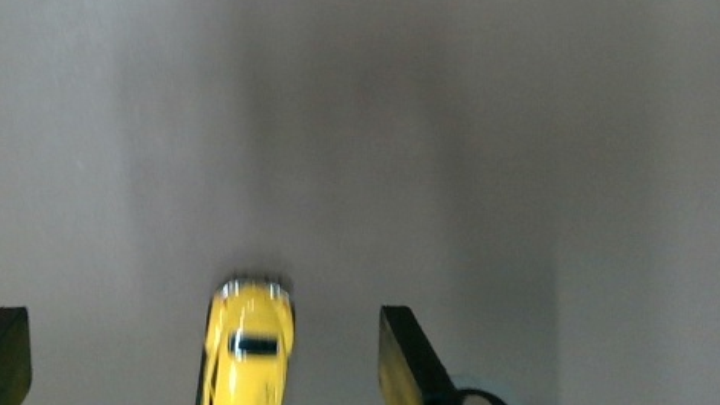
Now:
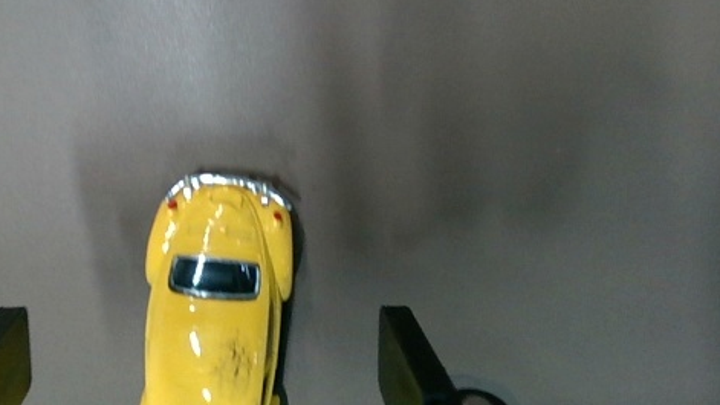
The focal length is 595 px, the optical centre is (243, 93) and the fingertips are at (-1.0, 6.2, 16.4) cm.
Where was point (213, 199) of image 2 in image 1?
[247, 294]
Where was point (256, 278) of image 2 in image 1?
[277, 345]
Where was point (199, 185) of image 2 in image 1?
[238, 285]
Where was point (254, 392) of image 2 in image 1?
out of view
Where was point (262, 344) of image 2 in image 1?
[280, 381]
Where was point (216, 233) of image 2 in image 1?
[249, 315]
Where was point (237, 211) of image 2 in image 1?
[263, 302]
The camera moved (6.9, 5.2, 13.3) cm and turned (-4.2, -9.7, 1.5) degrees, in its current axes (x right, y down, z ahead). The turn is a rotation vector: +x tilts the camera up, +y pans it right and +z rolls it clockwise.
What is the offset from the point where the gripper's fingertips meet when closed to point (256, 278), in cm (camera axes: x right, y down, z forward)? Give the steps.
Same point in image 1: (277, 345)
Lens distortion: small
With the camera's turn undone = (277, 345) rotated by (4.2, 9.7, -1.5) degrees = (384, 298)
Disparity in x = 384 − 256 = 128 px
Pixels from centre = 384 − 243 = 141 px
Depth = (focal length × move right − pixels from centre × move ahead) ÷ disparity = (595 × 6.9 − 141 × 13.3) ÷ 128 = (4105.5 − 1875.3) ÷ 128 = 2230.2 ÷ 128 = 17.4 cm
Right of the camera = (x − centre x) × depth ÷ focal length = (256 − 243) × 17.4 ÷ 595 = 0.4 cm
Down from the camera = (y − centre y) × depth ÷ focal length = (278 − 93) × 17.4 ÷ 595 = 5.4 cm
Offset = (right, down, depth) − fingertips = (0.4, 5.4, 17.4) − (-1.0, 6.2, 16.4) = (1.4, -0.8, 1.0) cm
Between the fingers? maybe
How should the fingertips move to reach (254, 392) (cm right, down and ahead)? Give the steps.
Same point in image 1: out of view, so can't triangulate
Depth by eye ≈ 16.7 cm
Right of the camera = (x − centre x) × depth ÷ focal length = (254 − 243) × 16.7 ÷ 595 = 0.3 cm
Down from the camera = (y − centre y) × depth ÷ focal length = (392 − 93) × 16.7 ÷ 595 = 8.4 cm
Offset = (right, down, depth) − fingertips = (0.3, 8.4, 16.7) − (-1.0, 6.2, 16.4) = (1.3, 2.2, 0.3) cm
Between the fingers? no
